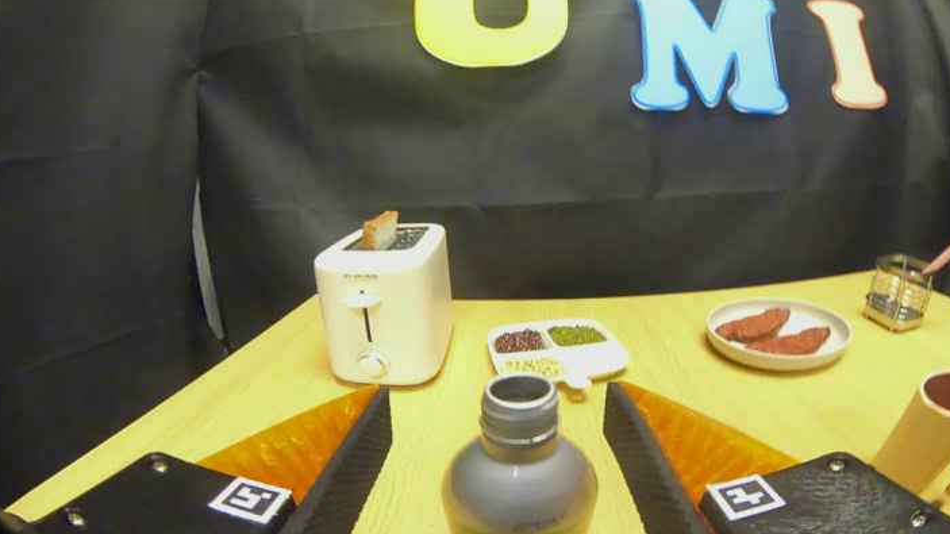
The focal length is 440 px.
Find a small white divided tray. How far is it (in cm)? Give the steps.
Location: (557, 350)
Edges: (491, 358), (628, 351)
Size in the image = √((628 − 491)² + (358 − 351)²) = 137 px
Real size ≈ 16.3 cm
Depth = focal length × real size / size in the image = 440 × 16.3 / 137 = 52.4 cm
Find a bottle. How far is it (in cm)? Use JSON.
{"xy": [520, 494], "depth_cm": 12.4}
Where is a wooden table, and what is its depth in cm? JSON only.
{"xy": [814, 418], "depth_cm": 30.5}
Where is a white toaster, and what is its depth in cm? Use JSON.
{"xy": [383, 306], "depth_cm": 39.9}
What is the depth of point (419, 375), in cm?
43.1
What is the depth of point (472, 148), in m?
0.734
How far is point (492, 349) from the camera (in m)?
0.522
